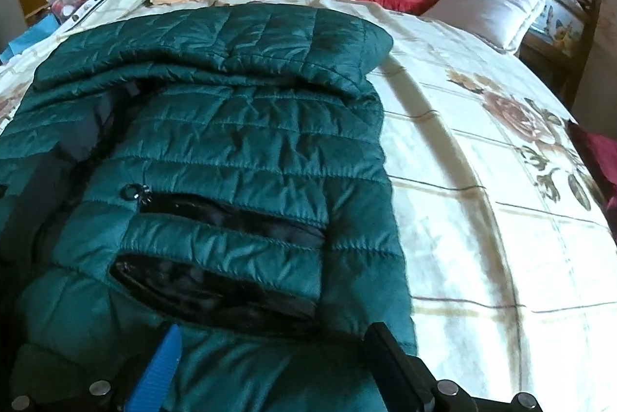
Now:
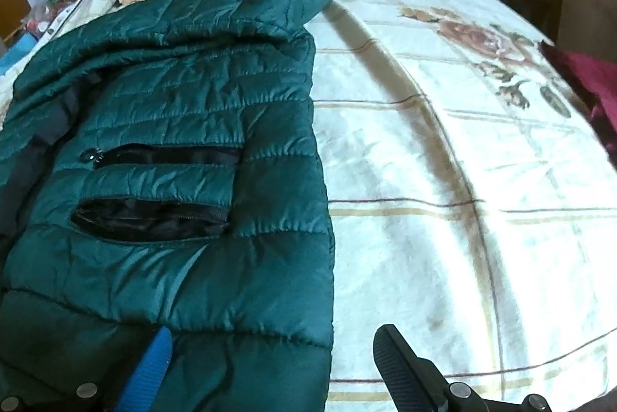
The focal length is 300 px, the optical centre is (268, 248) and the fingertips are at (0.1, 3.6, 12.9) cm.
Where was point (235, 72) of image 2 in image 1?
[307, 127]
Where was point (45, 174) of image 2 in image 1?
[72, 200]
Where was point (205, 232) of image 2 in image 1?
[291, 328]
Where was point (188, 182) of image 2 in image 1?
[270, 263]
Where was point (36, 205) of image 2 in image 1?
[62, 240]
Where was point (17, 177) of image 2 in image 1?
[35, 193]
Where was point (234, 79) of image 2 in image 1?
[309, 137]
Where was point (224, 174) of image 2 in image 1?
[311, 261]
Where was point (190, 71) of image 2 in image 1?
[253, 111]
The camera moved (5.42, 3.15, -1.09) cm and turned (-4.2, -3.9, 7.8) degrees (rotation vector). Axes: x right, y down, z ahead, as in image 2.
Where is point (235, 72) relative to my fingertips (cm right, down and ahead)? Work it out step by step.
In image 1: (307, 127)
Lens distortion: too large to triangulate
Depth by eye: about 20.5 cm
Right of the camera: about -2.6 cm
Down from the camera: about -13.8 cm
From the fingertips = (right, down, depth) - fingertips = (-2.6, -13.8, 20.5) - (0.1, 3.6, 12.9) = (-2.7, -17.4, 7.6) cm
If I closed now, would that point be between the fingertips? no
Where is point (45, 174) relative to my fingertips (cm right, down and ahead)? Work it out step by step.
In image 1: (72, 200)
Lens distortion: too large to triangulate
Depth by eye: about 18.6 cm
Right of the camera: about -17.8 cm
Down from the camera: about -5.9 cm
From the fingertips = (right, down, depth) - fingertips = (-17.8, -5.9, 18.6) - (0.1, 3.6, 12.9) = (-17.9, -9.5, 5.7) cm
If I closed now, would that point be between the fingertips? no
